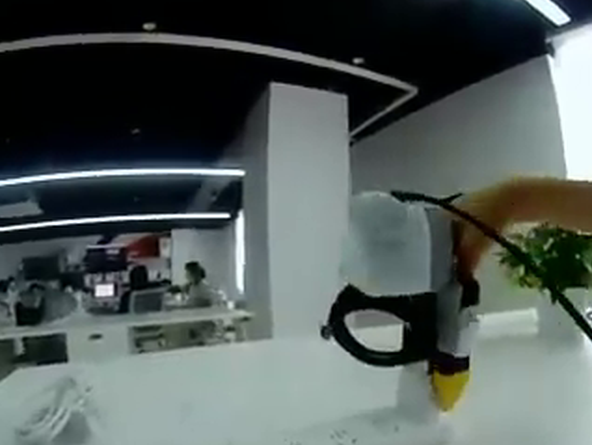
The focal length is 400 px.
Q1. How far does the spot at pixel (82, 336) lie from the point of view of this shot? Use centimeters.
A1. roughly 215.0 cm

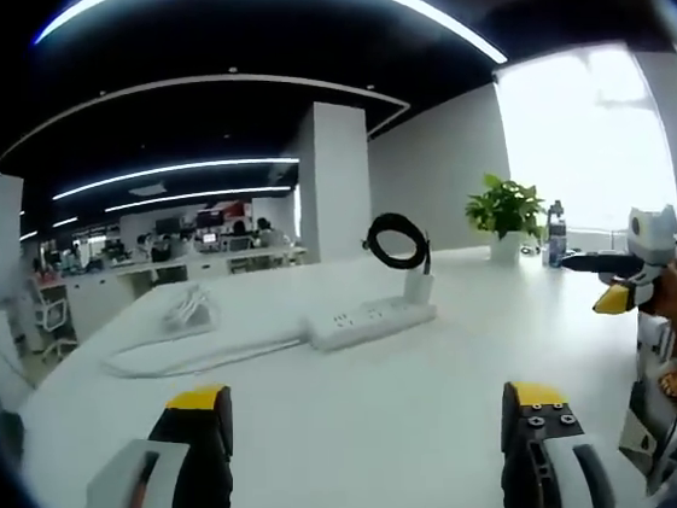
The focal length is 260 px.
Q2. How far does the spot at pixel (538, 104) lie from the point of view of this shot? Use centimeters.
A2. roughly 154.5 cm

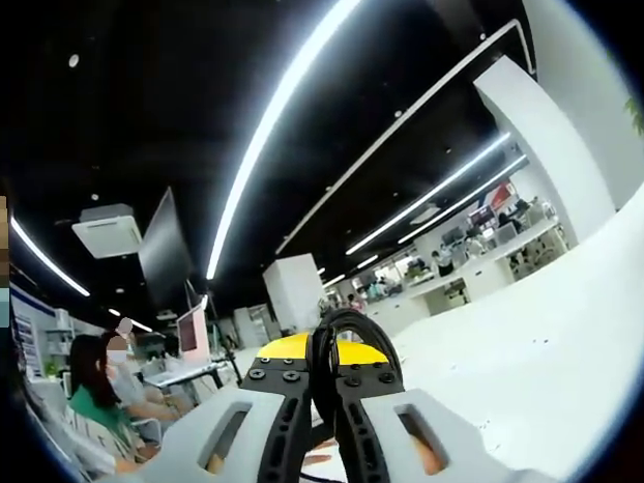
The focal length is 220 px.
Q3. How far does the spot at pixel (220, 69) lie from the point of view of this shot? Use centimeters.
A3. roughly 135.7 cm

